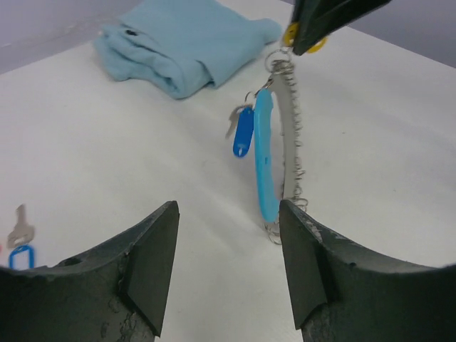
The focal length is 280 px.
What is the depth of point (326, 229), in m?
0.100
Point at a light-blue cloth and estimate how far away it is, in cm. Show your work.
Pixel: (184, 45)
Endpoints: (96, 49), (262, 49)
Apparent size = 262 - 96 = 166 px
Physical size ≈ 29.0 cm
Distance from the camera = focal length · physical size / apparent size = 280 · 29.0 / 166 = 48.9 cm
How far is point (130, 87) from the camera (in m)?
0.460
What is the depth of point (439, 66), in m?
0.531
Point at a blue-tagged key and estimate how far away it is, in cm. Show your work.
Pixel: (244, 132)
Endpoints: (239, 157), (249, 106)
Apparent size = √((249 - 239)² + (157 - 106)²) = 52 px
Physical size ≈ 4.8 cm
Distance from the camera = focal length · physical size / apparent size = 280 · 4.8 / 52 = 25.8 cm
